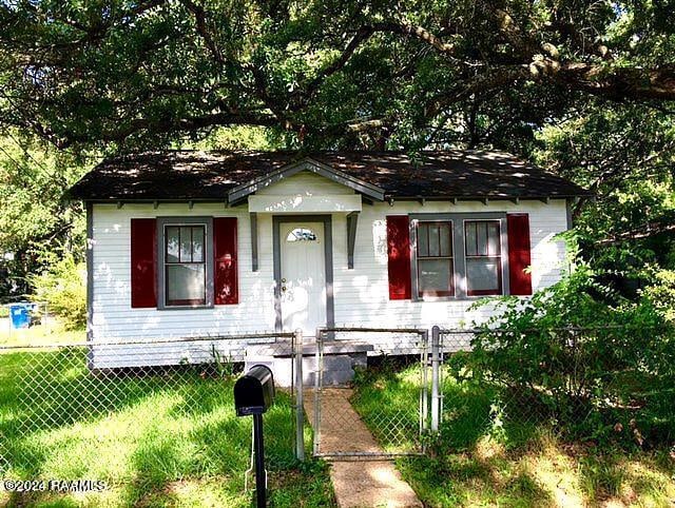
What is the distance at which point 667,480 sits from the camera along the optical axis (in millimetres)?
4641

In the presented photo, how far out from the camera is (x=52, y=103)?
9.57 m

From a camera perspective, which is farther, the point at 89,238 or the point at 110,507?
the point at 89,238

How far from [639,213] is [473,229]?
9.28ft

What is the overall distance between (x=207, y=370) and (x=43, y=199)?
17612 mm

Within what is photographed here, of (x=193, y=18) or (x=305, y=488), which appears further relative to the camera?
(x=193, y=18)

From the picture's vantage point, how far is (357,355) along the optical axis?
896 cm

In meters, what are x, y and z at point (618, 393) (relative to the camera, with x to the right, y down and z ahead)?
(2.60, 1.29, 4.98)

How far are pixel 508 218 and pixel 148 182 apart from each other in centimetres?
685

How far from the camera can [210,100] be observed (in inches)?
421

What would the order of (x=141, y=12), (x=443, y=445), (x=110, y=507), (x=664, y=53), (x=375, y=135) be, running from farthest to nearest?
(x=375, y=135) > (x=664, y=53) > (x=141, y=12) > (x=443, y=445) > (x=110, y=507)

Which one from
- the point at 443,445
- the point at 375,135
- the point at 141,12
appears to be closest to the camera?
the point at 443,445

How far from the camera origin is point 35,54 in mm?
8898

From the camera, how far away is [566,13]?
966 cm

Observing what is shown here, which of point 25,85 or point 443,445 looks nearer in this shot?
point 443,445

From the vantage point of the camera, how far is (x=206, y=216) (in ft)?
31.8

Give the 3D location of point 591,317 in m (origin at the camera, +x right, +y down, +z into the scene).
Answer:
(2.40, 0.60, 5.09)

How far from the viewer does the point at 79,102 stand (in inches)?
372

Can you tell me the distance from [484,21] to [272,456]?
7.73 meters

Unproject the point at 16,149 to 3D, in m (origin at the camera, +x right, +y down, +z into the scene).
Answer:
(-12.61, -4.12, 21.14)

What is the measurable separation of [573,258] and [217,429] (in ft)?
13.5

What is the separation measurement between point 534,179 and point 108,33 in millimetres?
8350

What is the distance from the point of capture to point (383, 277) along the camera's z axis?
33.2 ft
